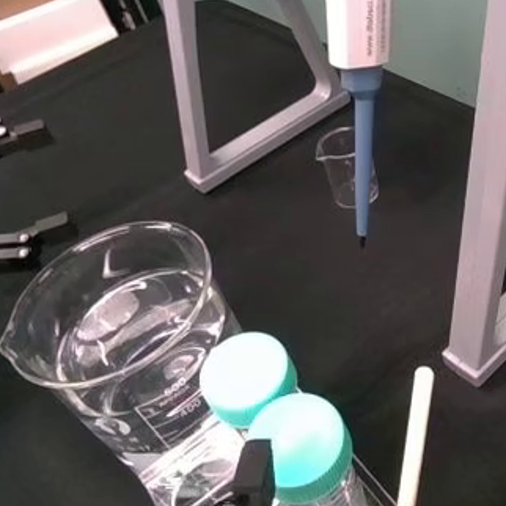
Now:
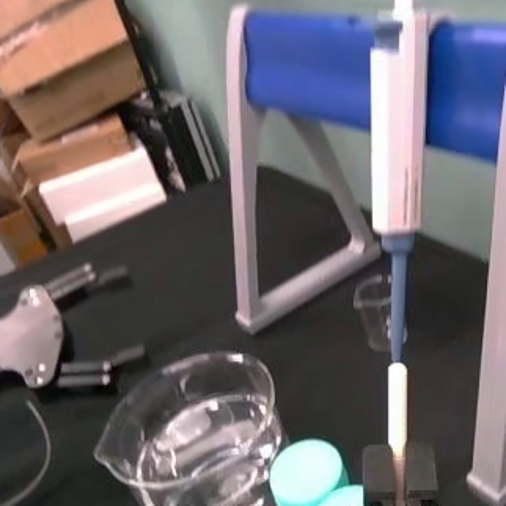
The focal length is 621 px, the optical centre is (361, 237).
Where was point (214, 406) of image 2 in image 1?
[142, 284]
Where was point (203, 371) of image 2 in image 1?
[125, 245]
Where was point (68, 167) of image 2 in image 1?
[7, 8]
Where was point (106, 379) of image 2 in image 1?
[23, 252]
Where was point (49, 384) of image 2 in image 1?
out of view
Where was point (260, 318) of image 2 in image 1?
[212, 175]
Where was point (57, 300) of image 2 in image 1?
out of view
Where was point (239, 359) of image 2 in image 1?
[167, 229]
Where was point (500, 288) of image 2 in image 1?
[488, 139]
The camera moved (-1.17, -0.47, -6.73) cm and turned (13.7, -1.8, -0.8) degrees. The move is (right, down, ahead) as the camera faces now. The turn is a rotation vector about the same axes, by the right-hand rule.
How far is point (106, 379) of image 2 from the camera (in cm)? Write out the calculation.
Match in image 1: (23, 252)
Lens distortion: small
Corrected for the turn = (23, 252) rotated by (-13.7, 1.8, 0.8) degrees = (36, 398)
Disparity in x = 36 - 106 = -70 px
Pixels from centre = 36 - 361 = -325 px
Depth = (focal length * move right - pixels from centre * move ahead) / disparity = (621 * (-1.17) - (-325) * (-6.73)) / (-70) = (-726.57 - 2187.25) / (-70) = -2913.82 / (-70) = 41.6 cm
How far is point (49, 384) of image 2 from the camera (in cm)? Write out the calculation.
Match in image 1: out of view, so can't triangulate
Estimated depth ≈ 41.0 cm
